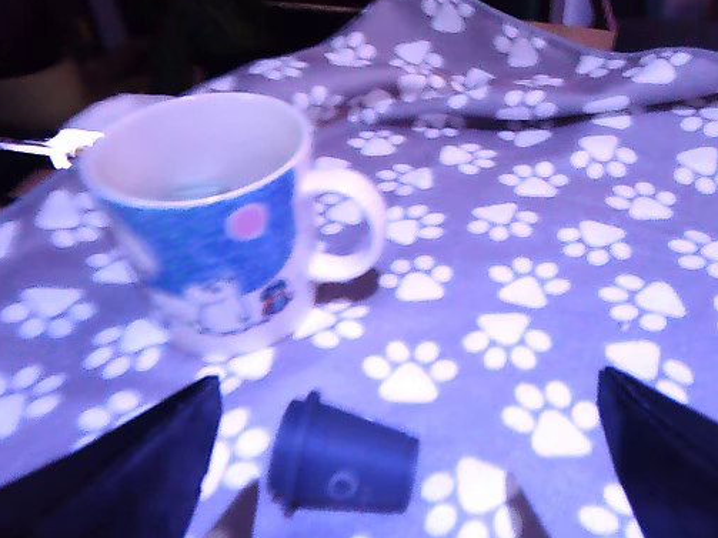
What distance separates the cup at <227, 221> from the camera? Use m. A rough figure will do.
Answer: 0.22 meters
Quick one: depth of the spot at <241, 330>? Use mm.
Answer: 254 millimeters
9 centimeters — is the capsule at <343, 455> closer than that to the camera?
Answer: No
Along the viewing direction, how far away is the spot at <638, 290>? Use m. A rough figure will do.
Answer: 0.27 meters
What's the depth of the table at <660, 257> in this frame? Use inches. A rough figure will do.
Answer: 11 inches
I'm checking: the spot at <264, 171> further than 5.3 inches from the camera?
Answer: Yes
